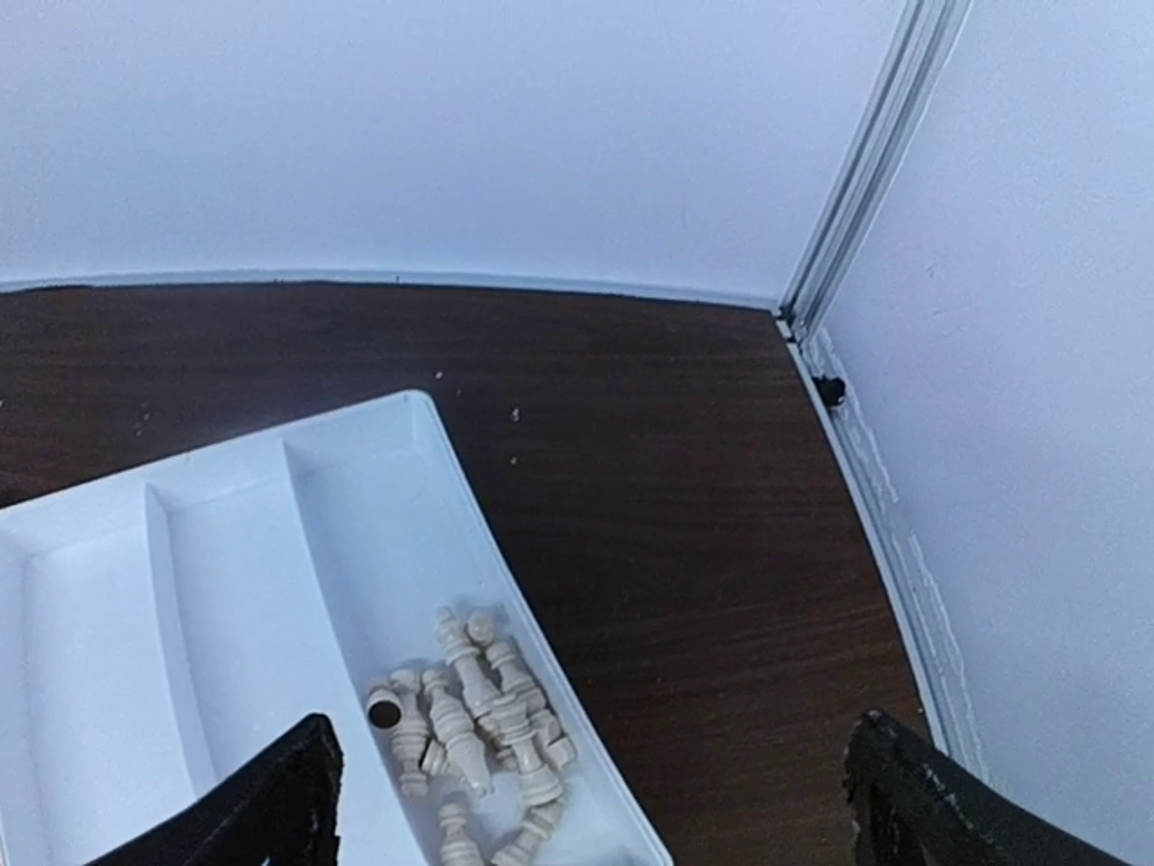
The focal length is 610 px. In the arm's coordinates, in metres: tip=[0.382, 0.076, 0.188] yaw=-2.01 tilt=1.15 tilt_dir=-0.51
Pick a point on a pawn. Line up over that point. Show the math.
Pawn: pixel (451, 720)
Spot straight below the gripper: (536, 828)
Error right in the image ≈ -0.037 m
Error up in the image ≈ 0.043 m
Image right, in the arm's axes = (cos(yaw), sin(yaw)) = (cos(-2.01), sin(-2.01)) = (-0.425, -0.905)
Image up, in the arm's axes = (-sin(yaw), cos(yaw)) = (0.905, -0.425)
Move = error right × image right + error up × image up = -0.037 × (-0.425, -0.905) + 0.043 × (0.905, -0.425) = (0.055, 0.015) m
Target = tip + move = (0.382, 0.076) + (0.055, 0.015) = (0.437, 0.091) m
Length of the move = √(0.055² + 0.015²) = 0.057 m
Lined up to begin with (within 0.02 m)? 0.057 ≥ 0.02, so no
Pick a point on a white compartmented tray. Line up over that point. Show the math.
White compartmented tray: pixel (206, 596)
Spot straight below the gripper: (536, 828)
Error right in the image ≈ -0.172 m
Error up in the image ≈ 0.091 m
Image right, in the arm's axes = (cos(yaw), sin(yaw)) = (cos(-2.01), sin(-2.01)) = (-0.425, -0.905)
Image up, in the arm's axes = (-sin(yaw), cos(yaw)) = (0.905, -0.425)
Move = error right × image right + error up × image up = -0.172 × (-0.425, -0.905) + 0.091 × (0.905, -0.425) = (0.155, 0.117) m
Target = tip + move = (0.382, 0.076) + (0.155, 0.117) = (0.537, 0.193) m
Length of the move = √(0.155² + 0.117²) = 0.194 m
Lined up to begin with (within 0.02 m)? 0.194 ≥ 0.02, so no
